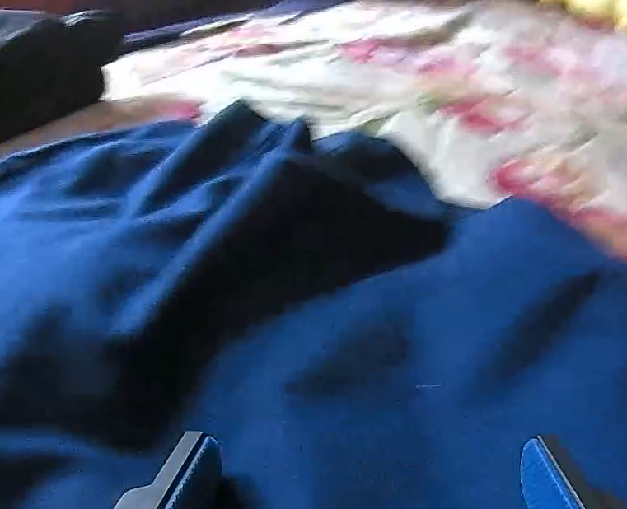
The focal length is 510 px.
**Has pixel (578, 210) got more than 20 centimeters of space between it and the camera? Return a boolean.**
True

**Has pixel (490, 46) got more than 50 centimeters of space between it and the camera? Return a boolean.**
True

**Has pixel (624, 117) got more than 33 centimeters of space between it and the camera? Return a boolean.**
True

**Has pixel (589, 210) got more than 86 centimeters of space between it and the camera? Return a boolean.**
False

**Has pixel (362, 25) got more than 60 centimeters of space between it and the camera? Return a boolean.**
True

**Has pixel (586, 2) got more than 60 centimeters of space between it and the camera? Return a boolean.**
True

